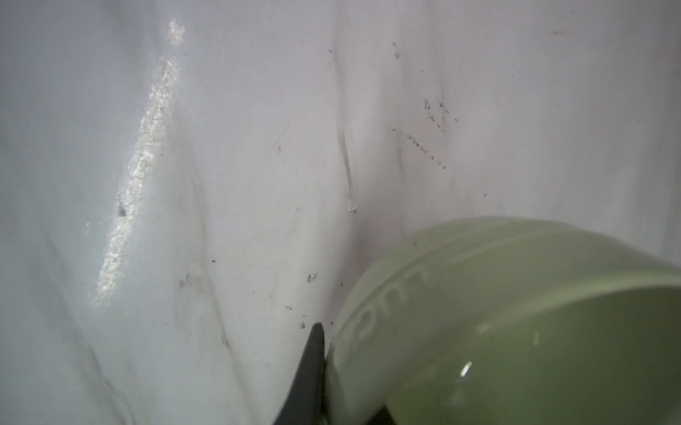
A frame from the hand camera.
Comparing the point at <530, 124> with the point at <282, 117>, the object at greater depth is the point at <530, 124>.
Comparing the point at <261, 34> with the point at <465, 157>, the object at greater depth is the point at <465, 157>.
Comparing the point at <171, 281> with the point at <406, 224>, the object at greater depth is the point at <406, 224>.
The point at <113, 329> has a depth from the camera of 11.9 centimeters.
